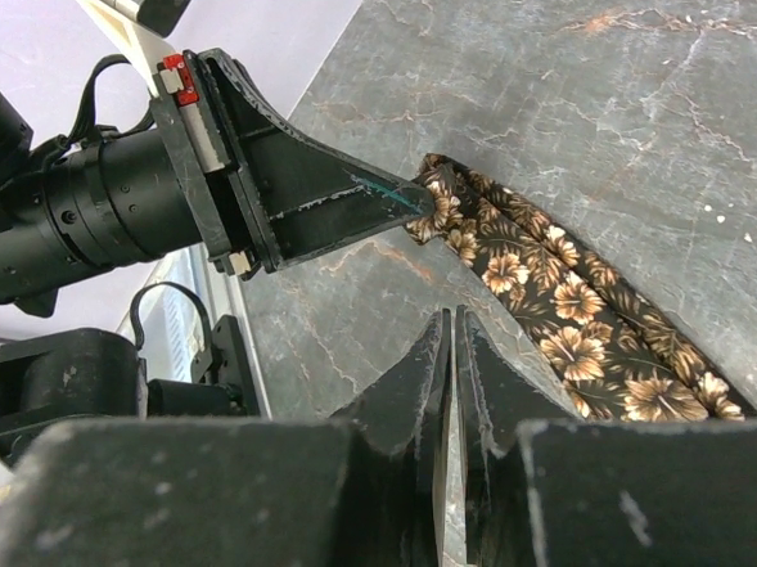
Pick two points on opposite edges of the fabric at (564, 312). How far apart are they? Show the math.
Physical size ≈ 4.7 cm
Edges: (535, 343), (610, 265)
Size in the image = √((610 - 535)² + (343 - 265)²) = 108 px
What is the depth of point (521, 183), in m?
0.299
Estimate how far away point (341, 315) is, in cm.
37.8
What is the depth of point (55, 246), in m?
0.236
